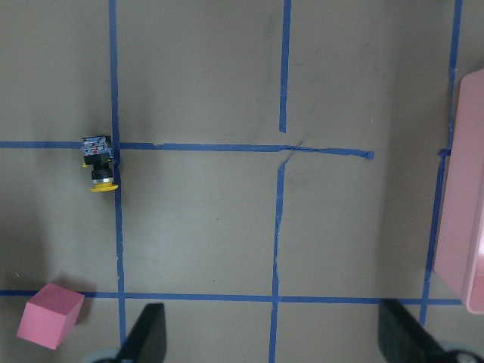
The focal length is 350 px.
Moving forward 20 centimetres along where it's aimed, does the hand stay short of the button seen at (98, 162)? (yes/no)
yes
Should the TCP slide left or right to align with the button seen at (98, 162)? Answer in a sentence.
For alignment with the button seen at (98, 162), the direction of travel is left.
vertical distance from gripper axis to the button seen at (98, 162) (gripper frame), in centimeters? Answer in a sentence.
Relative to where the jaws point in the wrist view, the button seen at (98, 162) is 5.1 centimetres up.
